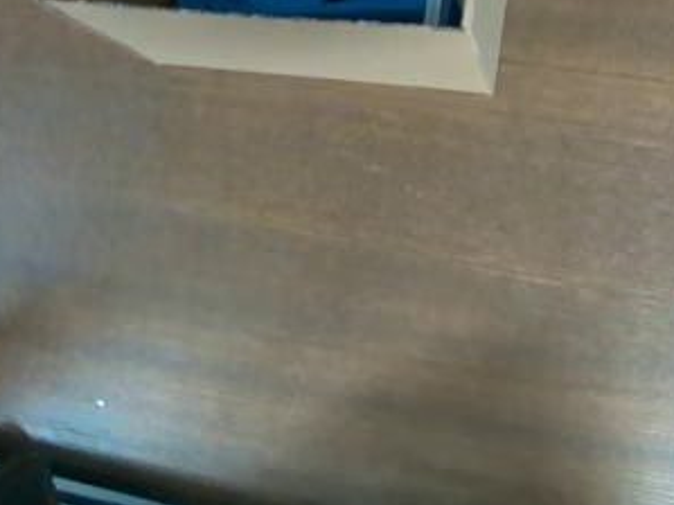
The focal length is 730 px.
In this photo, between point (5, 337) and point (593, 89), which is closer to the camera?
point (593, 89)

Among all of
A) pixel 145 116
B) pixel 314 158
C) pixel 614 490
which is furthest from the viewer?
pixel 145 116

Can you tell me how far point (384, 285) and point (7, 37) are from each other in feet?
0.900

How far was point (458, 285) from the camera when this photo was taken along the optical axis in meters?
0.370

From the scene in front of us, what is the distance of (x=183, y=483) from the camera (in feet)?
1.359

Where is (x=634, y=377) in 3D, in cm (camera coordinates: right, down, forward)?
(14.4, 6.1, 34.4)

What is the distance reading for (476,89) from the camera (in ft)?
1.178

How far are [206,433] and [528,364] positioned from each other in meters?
0.179

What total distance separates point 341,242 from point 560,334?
122 mm

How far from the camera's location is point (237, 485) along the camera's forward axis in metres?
0.405

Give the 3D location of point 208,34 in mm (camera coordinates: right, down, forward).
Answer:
(-57, -98, 333)

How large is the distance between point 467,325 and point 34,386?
10.00 inches

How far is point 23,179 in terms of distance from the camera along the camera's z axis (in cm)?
44.7

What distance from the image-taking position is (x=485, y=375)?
36.5cm

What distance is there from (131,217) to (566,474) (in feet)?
0.890

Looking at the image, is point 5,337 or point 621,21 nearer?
point 621,21

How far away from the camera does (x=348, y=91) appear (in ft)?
1.274

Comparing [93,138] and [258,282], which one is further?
[93,138]

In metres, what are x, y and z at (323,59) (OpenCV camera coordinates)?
(-0.006, -0.092, 0.350)

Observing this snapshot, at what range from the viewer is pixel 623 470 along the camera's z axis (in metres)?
0.345

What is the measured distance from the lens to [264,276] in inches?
15.80

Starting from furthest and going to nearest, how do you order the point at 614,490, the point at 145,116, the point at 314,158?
the point at 145,116 → the point at 314,158 → the point at 614,490

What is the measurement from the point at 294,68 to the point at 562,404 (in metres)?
0.219
